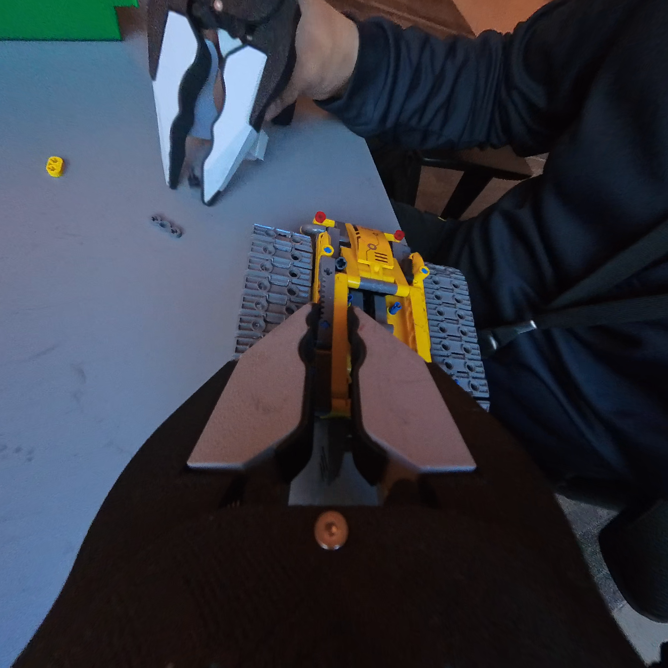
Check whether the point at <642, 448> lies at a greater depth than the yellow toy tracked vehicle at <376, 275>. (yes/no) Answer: Yes
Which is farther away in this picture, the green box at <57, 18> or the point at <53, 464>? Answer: The green box at <57, 18>
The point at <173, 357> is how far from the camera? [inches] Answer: 6.8 inches
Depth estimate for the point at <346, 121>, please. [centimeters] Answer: 32.5 centimeters
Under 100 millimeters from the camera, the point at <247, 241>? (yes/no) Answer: No
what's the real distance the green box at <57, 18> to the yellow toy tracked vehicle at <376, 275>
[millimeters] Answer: 346 millimeters
